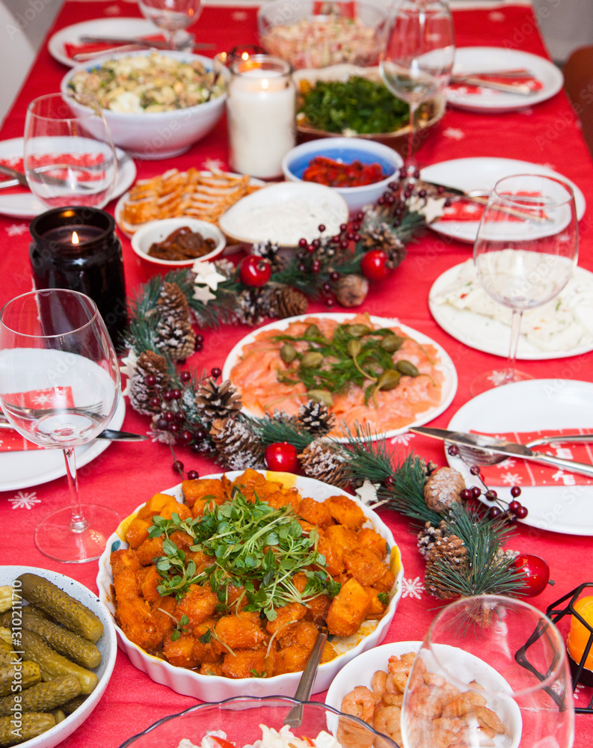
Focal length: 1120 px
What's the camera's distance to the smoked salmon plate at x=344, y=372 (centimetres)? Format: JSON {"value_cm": 126.7}
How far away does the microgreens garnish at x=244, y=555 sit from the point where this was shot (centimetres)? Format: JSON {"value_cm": 98.0}
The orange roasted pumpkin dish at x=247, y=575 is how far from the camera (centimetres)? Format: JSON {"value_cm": 98.2}
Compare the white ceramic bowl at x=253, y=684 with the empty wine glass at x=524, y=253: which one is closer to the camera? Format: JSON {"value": "white ceramic bowl"}
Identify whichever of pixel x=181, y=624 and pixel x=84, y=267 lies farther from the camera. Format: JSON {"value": "pixel x=84, y=267"}
